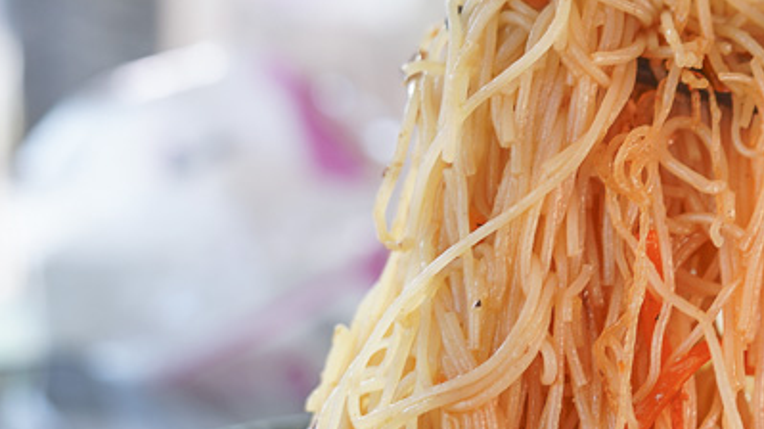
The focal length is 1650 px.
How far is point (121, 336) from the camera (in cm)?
47.1
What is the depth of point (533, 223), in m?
0.251
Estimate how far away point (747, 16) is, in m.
0.261
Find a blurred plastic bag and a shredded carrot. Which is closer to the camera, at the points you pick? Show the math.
Blurred plastic bag: at (198, 226), depth ≈ 46.0 cm
Shredded carrot: at (651, 293), depth ≈ 25.4 cm
Comparison: 25.4 < 46.0
Answer: shredded carrot
